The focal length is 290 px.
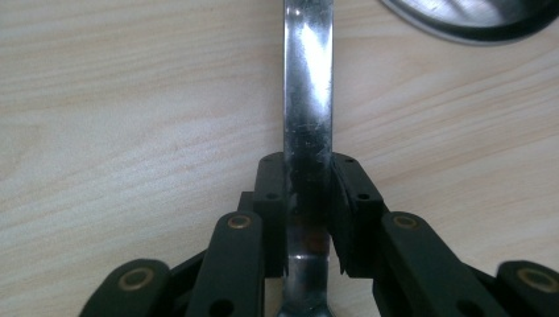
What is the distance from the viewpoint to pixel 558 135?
0.483ft

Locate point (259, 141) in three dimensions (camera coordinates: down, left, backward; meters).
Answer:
(-0.008, 0.009, -0.129)

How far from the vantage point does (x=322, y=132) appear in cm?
9.2

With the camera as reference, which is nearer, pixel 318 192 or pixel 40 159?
pixel 318 192

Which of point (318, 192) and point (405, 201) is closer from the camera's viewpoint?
point (318, 192)

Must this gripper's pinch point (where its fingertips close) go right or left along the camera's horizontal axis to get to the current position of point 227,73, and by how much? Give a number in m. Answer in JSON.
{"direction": "left", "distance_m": 0.033}

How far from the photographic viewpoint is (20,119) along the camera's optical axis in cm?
11.9

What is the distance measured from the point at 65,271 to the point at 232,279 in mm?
103

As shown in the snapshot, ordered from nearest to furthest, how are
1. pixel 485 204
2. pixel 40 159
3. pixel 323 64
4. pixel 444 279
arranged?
pixel 444 279 → pixel 323 64 → pixel 40 159 → pixel 485 204

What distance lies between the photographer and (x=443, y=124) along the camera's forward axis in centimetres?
14.0

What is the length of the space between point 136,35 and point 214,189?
0.077 metres

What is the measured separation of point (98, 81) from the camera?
0.123m

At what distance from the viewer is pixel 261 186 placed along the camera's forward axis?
0.082m

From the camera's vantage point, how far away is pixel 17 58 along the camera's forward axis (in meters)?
0.121

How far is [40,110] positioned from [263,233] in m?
0.116

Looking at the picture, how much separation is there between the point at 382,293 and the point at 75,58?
0.147 m

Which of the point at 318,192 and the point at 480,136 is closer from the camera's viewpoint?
the point at 318,192

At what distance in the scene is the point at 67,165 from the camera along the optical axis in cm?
11.9

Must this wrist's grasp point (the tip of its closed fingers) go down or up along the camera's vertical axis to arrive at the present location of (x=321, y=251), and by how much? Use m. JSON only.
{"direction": "down", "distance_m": 0.023}

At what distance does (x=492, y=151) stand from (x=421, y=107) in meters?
0.043

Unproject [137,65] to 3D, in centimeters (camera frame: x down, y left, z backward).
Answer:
(-4.1, 6.3, -12.6)

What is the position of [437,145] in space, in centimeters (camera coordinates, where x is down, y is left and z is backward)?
(-0.6, -7.7, -13.9)

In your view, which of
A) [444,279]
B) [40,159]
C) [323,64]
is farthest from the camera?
[40,159]

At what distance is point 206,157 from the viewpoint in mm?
126

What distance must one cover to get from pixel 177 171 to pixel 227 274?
7.9 cm

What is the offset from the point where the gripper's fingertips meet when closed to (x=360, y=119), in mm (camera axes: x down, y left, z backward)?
(-26, -29, -22)

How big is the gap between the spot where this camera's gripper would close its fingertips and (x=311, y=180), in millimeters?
21
